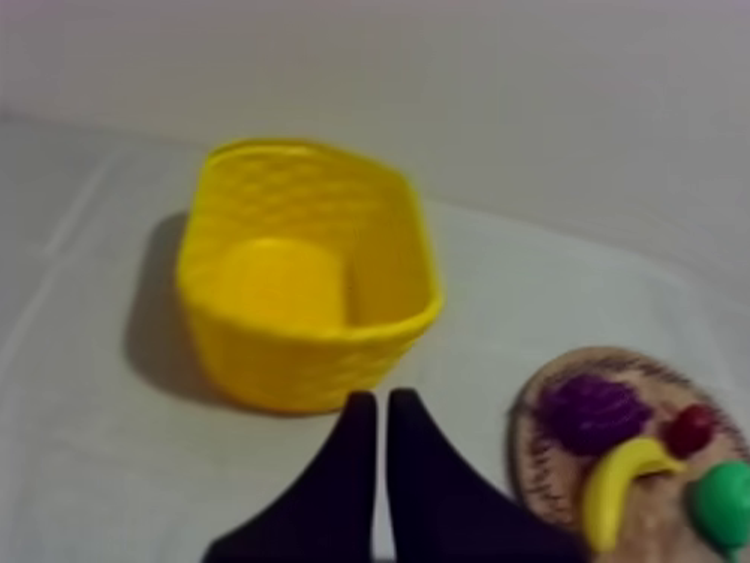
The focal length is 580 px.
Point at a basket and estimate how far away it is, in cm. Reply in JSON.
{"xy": [306, 277], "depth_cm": 56.4}
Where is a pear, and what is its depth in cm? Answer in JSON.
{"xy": [726, 500], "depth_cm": 43.1}
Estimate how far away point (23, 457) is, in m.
0.345
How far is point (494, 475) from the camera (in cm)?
45.7
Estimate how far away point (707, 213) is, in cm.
75.5
